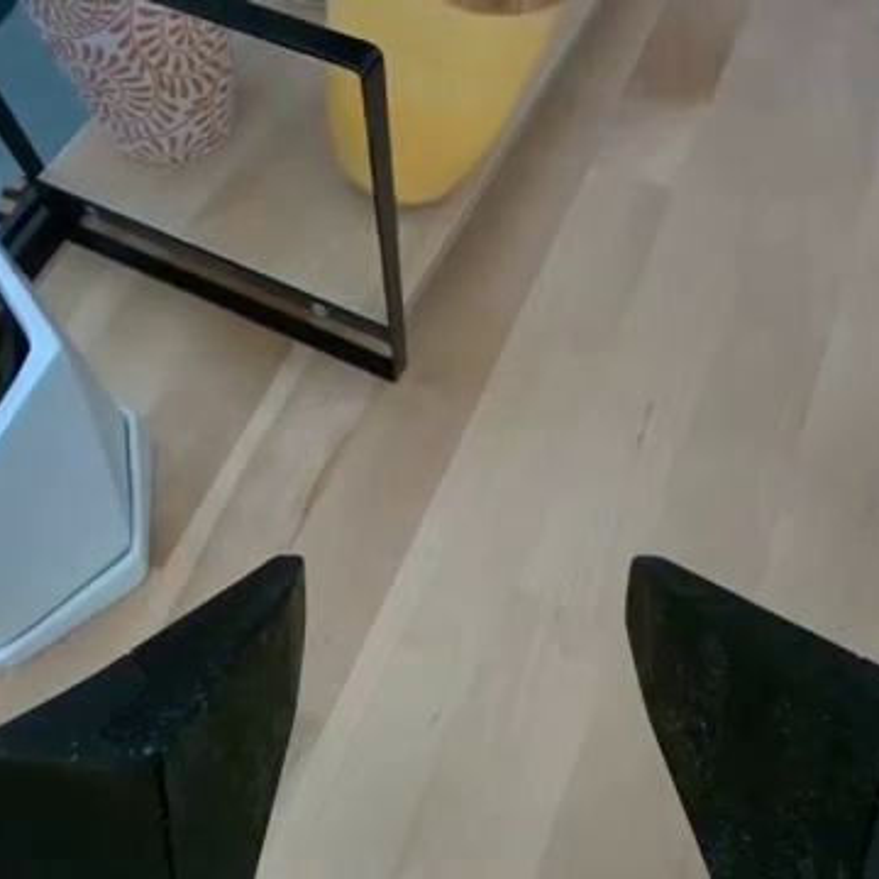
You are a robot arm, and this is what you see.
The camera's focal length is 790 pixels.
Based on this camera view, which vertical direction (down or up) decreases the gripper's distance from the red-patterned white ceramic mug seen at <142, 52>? up
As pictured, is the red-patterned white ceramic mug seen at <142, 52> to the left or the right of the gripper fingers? left
